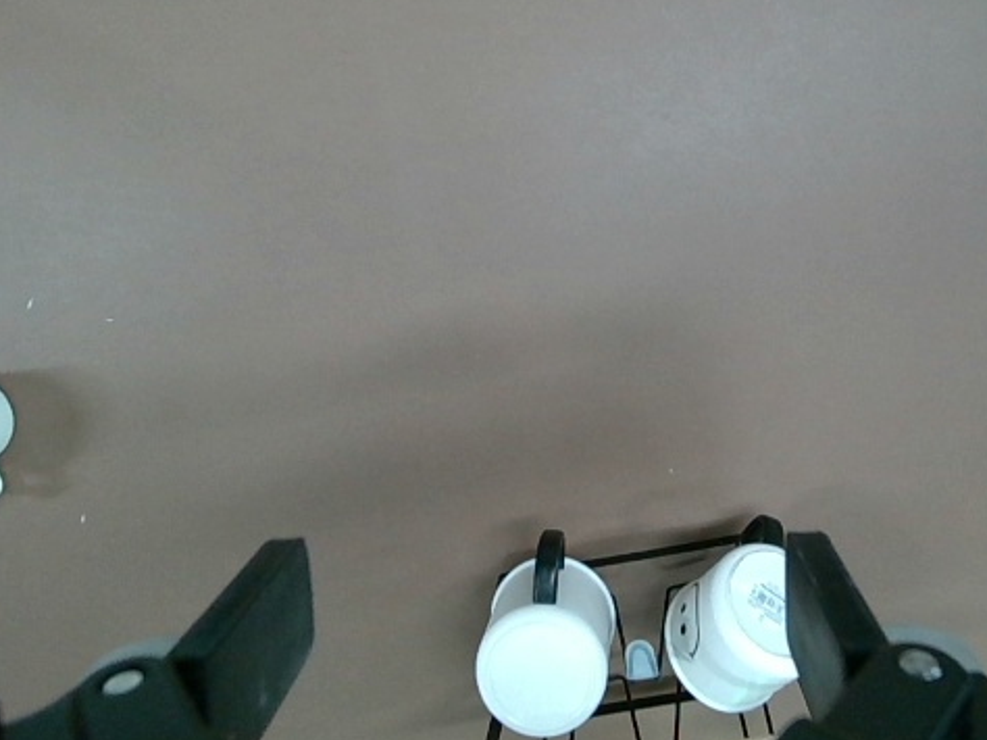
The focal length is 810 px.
distance camera the cup @ (544, 649)
Use centimetres.
Answer:
51.3
Tell me the sideways distance I'd have to cover to line up with the cup @ (544, 649). Use centimetres. Use signs: + is left.
Answer:
2.3
